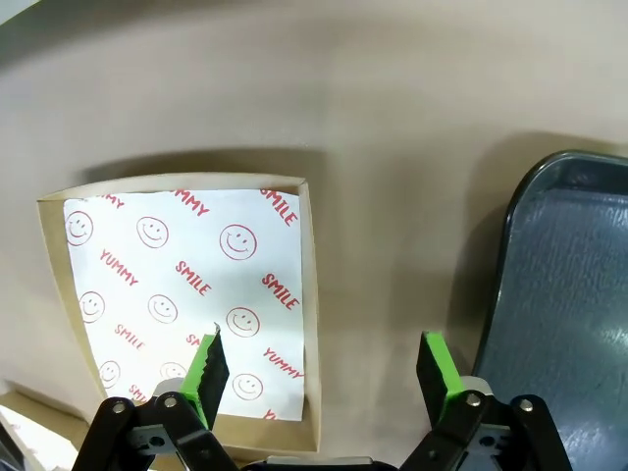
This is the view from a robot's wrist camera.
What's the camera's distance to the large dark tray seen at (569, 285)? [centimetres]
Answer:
about 15.0 centimeters
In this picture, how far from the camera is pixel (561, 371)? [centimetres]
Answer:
about 16.9 centimeters
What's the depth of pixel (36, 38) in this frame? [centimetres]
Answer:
about 13.3 centimeters
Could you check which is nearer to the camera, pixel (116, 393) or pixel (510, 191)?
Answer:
pixel (510, 191)
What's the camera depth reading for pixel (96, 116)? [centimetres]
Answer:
about 14.8 centimeters
